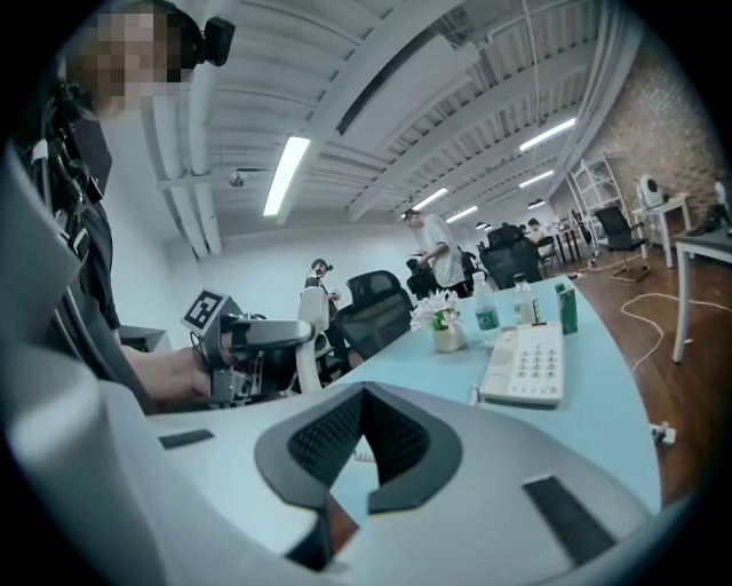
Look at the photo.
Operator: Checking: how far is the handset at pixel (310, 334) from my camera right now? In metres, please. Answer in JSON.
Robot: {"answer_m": 0.19}
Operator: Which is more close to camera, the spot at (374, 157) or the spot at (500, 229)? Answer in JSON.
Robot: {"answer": "spot at (500, 229)"}
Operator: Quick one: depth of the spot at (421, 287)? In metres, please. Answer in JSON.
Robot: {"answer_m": 2.81}
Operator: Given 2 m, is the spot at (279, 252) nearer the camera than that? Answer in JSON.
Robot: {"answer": false}
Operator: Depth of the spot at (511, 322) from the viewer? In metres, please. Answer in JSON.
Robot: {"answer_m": 0.51}
